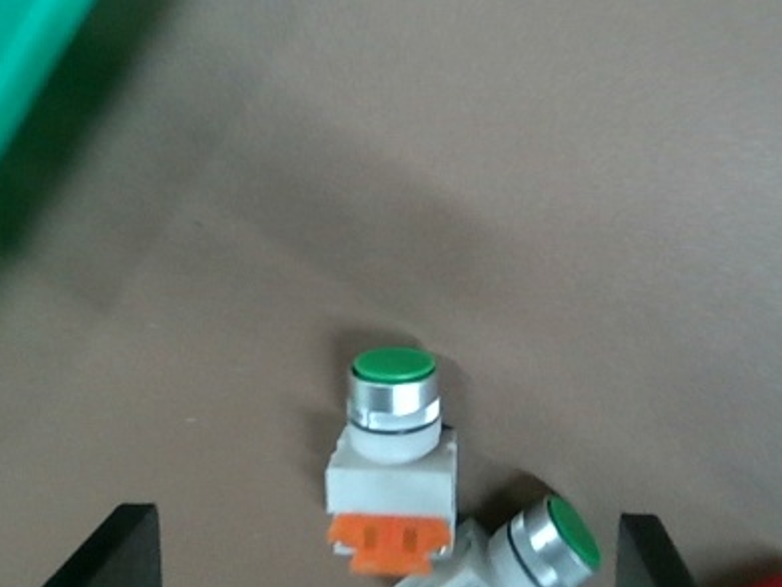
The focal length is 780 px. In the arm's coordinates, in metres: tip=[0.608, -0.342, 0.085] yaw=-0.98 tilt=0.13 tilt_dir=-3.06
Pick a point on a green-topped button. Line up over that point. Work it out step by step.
Green-topped button: at (389, 365)
Spot straight below the gripper: (417, 434)
Error right in the image ≈ -0.008 m
Error up in the image ≈ 0.019 m
Image right, in the arm's axes = (cos(yaw), sin(yaw)) = (cos(-0.98), sin(-0.98)) = (0.557, -0.830)
Image up, in the arm's axes = (-sin(yaw), cos(yaw)) = (0.830, 0.557)
Move = error right * image right + error up * image up = -0.008 * (0.557, -0.830) + 0.019 * (0.830, 0.557) = (0.011, 0.017) m
Target = tip + move = (0.608, -0.342) + (0.011, 0.017) = (0.619, -0.325) m
Distance to move = sqrt(0.011^2 + 0.017^2) = 0.02025 m
Lined up before moving (within 0.02 m)? 0.02025 >= 0.02, so no
